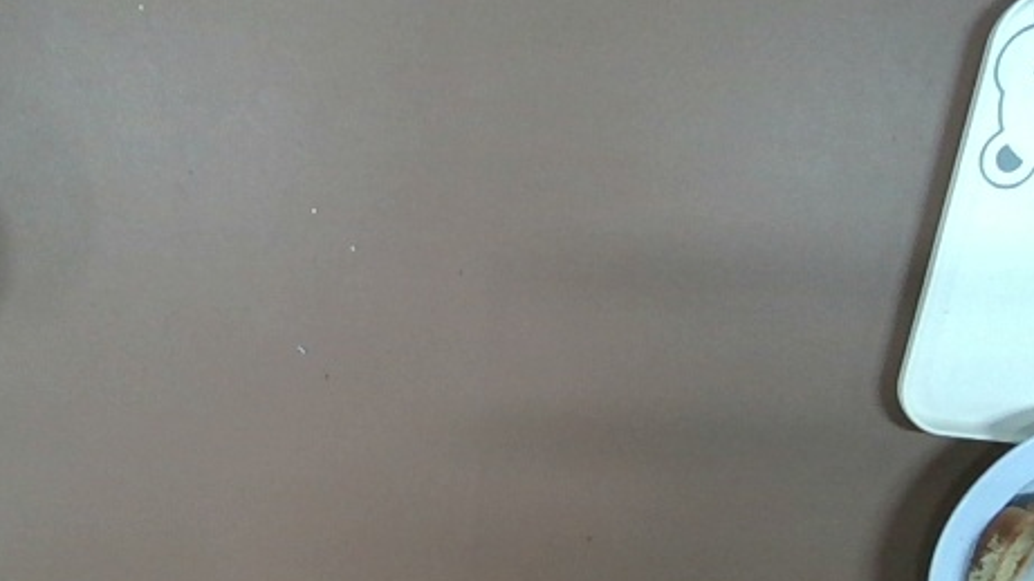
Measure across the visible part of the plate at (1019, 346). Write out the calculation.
Physical size ≈ 26.6 cm
Opposite edges: (1014, 3), (1014, 440)
Size in the image = 440 - 3 = 437 px
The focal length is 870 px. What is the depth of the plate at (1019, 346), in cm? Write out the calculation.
Depth = focal length × physical size / size in the image = 870 × 26.6 / 437 = 53.0 cm
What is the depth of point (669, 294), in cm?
54.2
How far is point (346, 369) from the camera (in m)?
0.552
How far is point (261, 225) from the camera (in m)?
0.529
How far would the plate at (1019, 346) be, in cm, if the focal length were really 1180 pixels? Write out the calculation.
Depth = focal length × physical size / size in the image = 1180 × 26.6 / 437 = 71.8 cm
